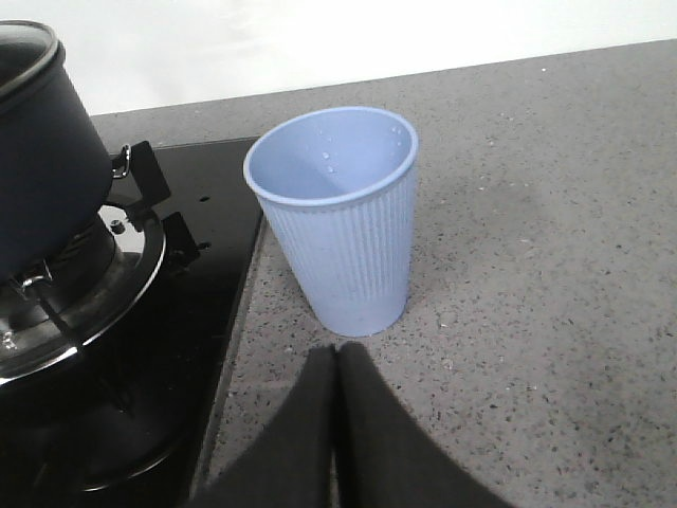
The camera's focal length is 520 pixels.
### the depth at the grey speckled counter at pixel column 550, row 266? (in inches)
12.2in

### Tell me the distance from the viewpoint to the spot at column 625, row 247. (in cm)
31.2cm

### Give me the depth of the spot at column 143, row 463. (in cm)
25.0cm

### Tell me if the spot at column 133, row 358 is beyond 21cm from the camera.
yes

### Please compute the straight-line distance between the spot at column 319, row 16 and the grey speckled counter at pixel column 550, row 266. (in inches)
13.6in

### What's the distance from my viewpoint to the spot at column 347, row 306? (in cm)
27.0cm

